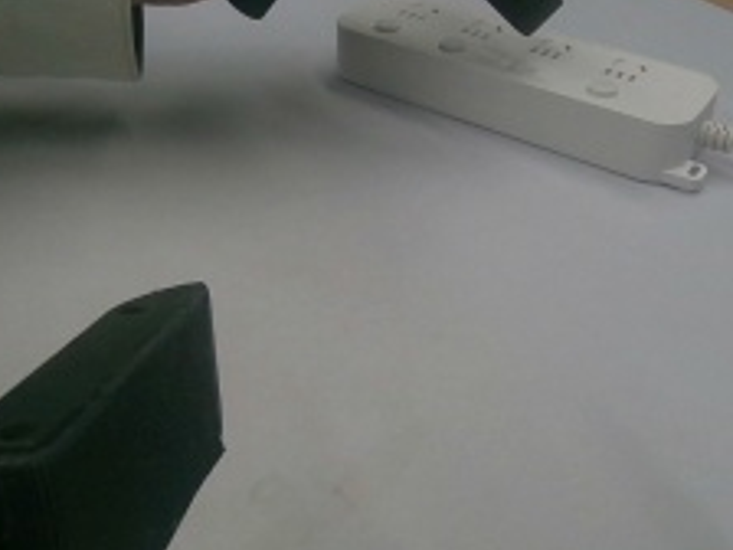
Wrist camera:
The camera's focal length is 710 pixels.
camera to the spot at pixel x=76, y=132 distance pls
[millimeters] 357 mm
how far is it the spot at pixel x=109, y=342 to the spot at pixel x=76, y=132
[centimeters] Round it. 31 cm
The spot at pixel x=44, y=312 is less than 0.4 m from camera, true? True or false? true
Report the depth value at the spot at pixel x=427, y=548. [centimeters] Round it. 19 cm
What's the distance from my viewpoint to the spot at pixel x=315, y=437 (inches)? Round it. 8 in
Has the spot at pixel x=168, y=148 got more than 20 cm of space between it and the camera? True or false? true
